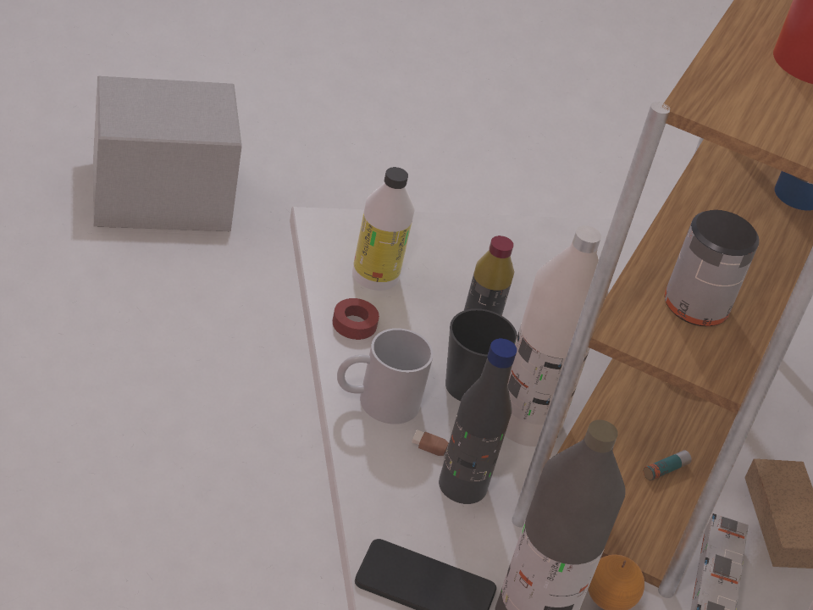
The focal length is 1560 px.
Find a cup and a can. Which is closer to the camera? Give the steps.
Cup: pixel (475, 339), depth ≈ 200.2 cm
Can: pixel (711, 268), depth ≈ 164.0 cm
Compare the depths: 164.0 < 200.2
Closer to the camera: can
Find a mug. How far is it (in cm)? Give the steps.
Pixel: (389, 384)
Edge pixels: (362, 406), (427, 341)
Size in the image = √((427 - 362)² + (406 - 341)²) = 92 px
True size ≈ 11.4 cm
Depth = focal length × true size / size in the image = 1560 × 11.4 / 92 = 193.3 cm
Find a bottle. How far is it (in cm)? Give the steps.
Pixel: (384, 233)
Edge pixels: (362, 223), (409, 233)
Size in the image = √((409 - 362)² + (233 - 223)²) = 48 px
True size ≈ 6.4 cm
Depth = focal length × true size / size in the image = 1560 × 6.4 / 48 = 208.0 cm
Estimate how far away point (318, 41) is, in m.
3.915
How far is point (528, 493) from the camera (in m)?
1.809
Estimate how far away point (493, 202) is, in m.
3.547
